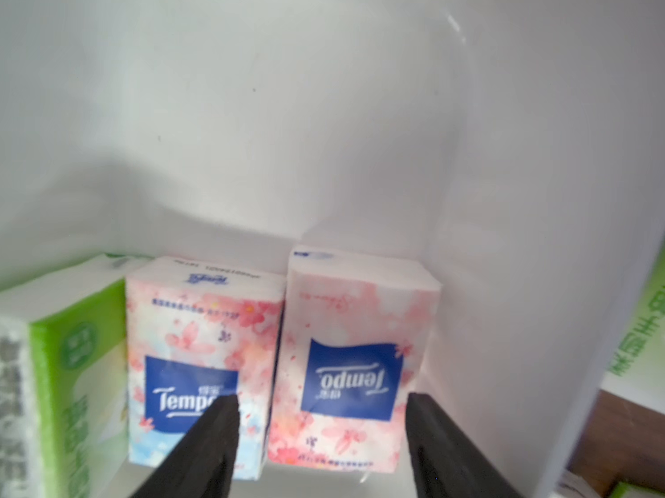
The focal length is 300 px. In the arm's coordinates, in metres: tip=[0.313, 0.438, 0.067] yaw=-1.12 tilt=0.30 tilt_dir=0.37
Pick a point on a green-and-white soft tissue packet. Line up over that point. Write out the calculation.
Green-and-white soft tissue packet: at (42, 335)
Spot straight below the gripper: (317, 388)
Offset right in the picture: about -0.073 m
Offset up in the picture: about 0.031 m
Picture right, in the arm's axes = (cos(yaw), sin(yaw)) = (cos(-1.12), sin(-1.12)) = (0.436, -0.900)
Picture up, in the arm's axes = (-sin(yaw), cos(yaw)) = (0.900, 0.436)
Move = offset right * picture right + offset up * picture up = -0.073 * (0.436, -0.900) + 0.031 * (0.900, 0.436) = (-0.004, 0.079) m
New position = tip + move = (0.313, 0.438) + (-0.004, 0.079) = (0.309, 0.517) m
Distance to move = sqrt((-0.004)^2 + 0.079^2) = 0.079 m
Already lined up (within 0.02 m)? 0.079 >= 0.02, so no
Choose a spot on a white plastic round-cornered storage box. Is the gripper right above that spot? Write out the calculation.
White plastic round-cornered storage box: at (470, 123)
Spot straight below the gripper: (317, 388)
Offset right in the picture: about 0.060 m
Offset up in the picture: about 0.090 m
Picture right, in the arm's axes = (cos(yaw), sin(yaw)) = (cos(-1.12), sin(-1.12)) = (0.436, -0.900)
Picture up, in the arm's axes = (-sin(yaw), cos(yaw)) = (0.900, 0.436)
Move = offset right * picture right + offset up * picture up = 0.060 * (0.436, -0.900) + 0.090 * (0.900, 0.436) = (0.107, -0.015) m
New position = tip + move = (0.313, 0.438) + (0.107, -0.015) = (0.420, 0.423) m
Distance to move = sqrt(0.107^2 + (-0.015)^2) = 0.108 m
Lined up (within 0.02 m)? 0.108 >= 0.02, so no
